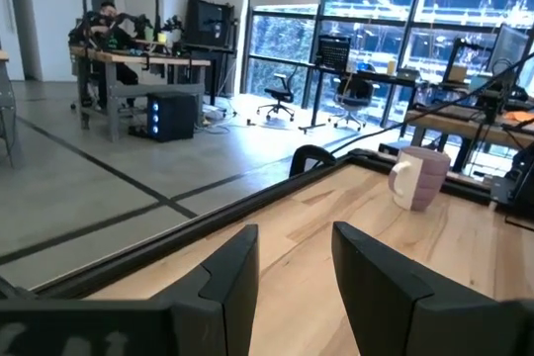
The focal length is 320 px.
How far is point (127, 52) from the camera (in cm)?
275.2
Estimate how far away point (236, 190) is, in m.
2.411
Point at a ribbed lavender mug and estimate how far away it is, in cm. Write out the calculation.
Pixel: (420, 169)
Edge pixels: (393, 167), (439, 188)
Span in the image = √((439 - 393)² + (188 - 167)²) = 51 px
True span ≈ 9.3 cm
Distance = focal length × true span / span in the image = 320 × 9.3 / 51 = 58.4 cm
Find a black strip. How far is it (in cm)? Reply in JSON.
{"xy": [68, 146], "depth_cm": 285.1}
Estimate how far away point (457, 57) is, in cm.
300.8
